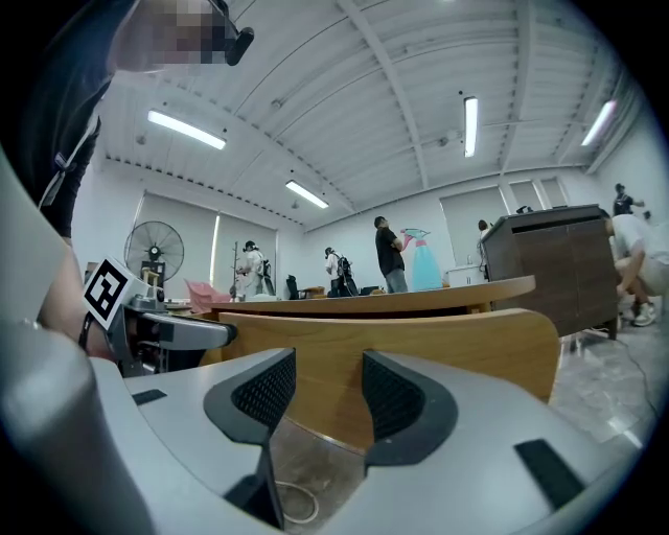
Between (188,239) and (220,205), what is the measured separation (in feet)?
3.398

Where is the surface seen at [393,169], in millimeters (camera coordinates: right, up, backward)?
(1228, 2050, -2699)

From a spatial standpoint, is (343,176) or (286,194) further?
(286,194)

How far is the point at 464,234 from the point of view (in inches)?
104.71

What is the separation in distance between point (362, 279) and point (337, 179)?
7.780 feet

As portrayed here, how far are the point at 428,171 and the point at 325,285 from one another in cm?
376.2

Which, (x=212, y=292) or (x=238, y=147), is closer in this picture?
(x=238, y=147)

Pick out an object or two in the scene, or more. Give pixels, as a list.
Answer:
- standing fan [155,251]

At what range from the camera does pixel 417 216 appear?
3.219 m

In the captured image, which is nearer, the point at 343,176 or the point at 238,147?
the point at 238,147

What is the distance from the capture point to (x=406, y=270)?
3.283 meters

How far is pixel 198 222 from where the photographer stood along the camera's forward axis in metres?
2.720

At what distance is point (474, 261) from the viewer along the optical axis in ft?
8.252

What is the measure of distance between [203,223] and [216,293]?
64.45 inches

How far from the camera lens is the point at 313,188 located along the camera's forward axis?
10.567ft

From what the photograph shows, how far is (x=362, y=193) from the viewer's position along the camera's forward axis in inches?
138.24

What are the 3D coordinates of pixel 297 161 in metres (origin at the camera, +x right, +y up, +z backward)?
(-0.587, 1.910, -2.349)

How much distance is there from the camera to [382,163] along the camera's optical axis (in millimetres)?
2552
